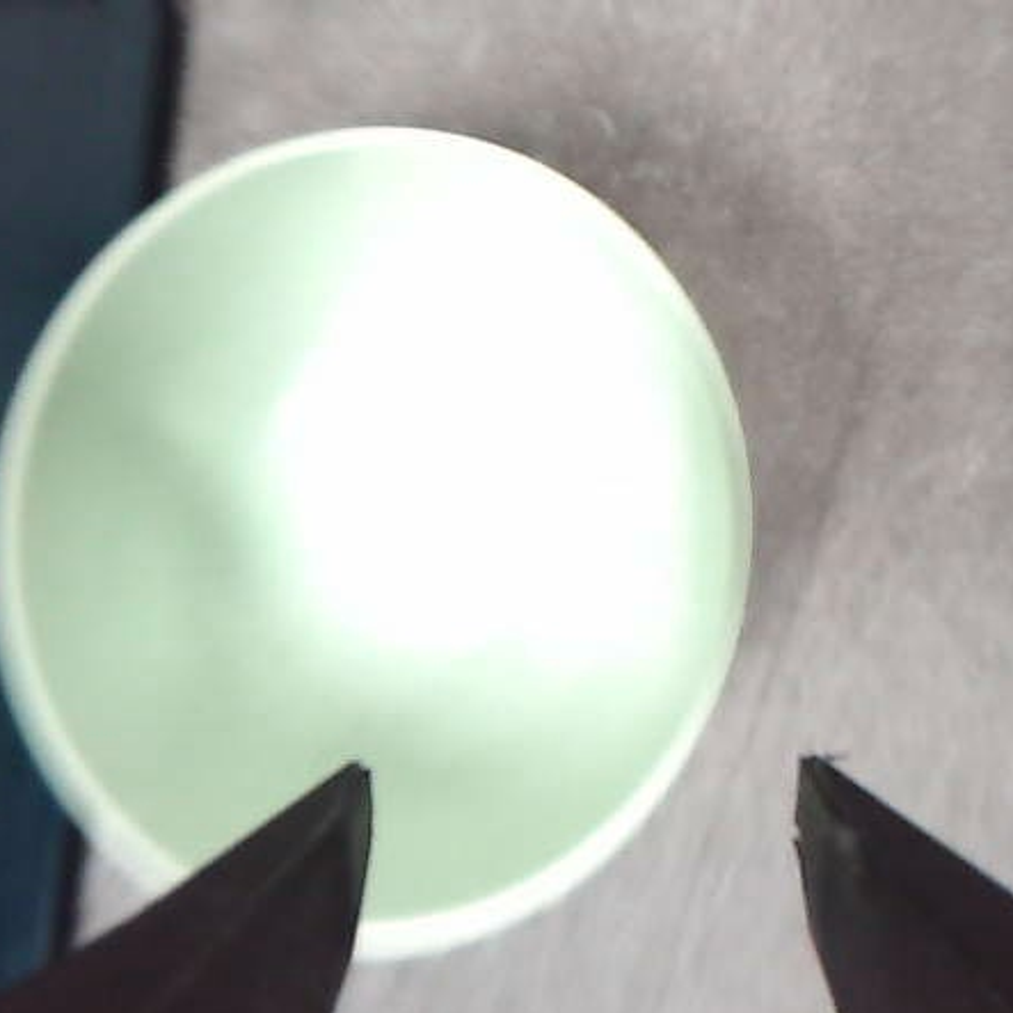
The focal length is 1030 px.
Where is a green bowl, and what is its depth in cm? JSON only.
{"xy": [369, 479], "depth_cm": 23.4}
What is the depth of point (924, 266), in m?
0.21
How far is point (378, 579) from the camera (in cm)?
23.3
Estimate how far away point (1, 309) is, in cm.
25.0
